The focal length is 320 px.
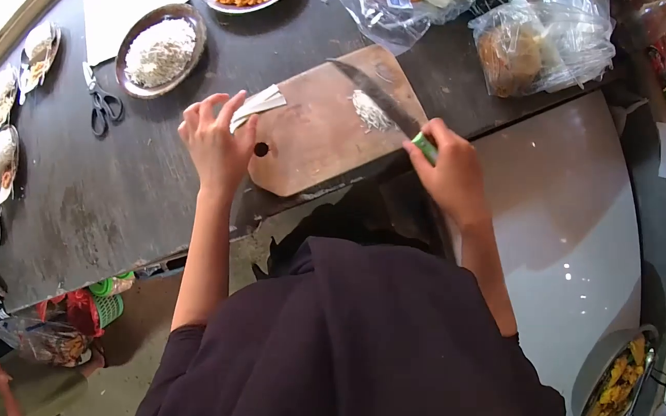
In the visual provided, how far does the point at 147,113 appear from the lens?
45.4 centimetres

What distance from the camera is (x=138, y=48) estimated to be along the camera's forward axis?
42.9cm

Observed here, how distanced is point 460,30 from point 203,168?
1.500 ft

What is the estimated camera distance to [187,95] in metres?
0.45

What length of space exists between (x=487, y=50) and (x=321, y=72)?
264 mm

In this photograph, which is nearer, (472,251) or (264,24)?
(472,251)

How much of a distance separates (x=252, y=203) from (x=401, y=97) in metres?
0.27

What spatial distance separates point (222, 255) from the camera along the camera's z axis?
39.9cm

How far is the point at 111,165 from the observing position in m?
0.46

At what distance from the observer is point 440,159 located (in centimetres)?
35.2

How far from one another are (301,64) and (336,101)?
8.8 cm

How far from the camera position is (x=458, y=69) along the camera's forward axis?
1.460 ft

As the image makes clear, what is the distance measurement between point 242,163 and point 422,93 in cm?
28.5

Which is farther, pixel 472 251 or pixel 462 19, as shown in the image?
pixel 462 19

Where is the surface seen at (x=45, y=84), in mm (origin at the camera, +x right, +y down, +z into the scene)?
(-650, -291, 461)

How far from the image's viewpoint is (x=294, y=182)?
43.9 cm

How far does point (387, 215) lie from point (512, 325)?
0.97 meters

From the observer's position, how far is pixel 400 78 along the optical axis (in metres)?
0.43

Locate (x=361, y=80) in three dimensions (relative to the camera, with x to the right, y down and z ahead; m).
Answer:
(0.039, -0.157, 0.371)

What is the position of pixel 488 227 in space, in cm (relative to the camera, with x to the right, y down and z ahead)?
(18.9, 2.4, 34.9)
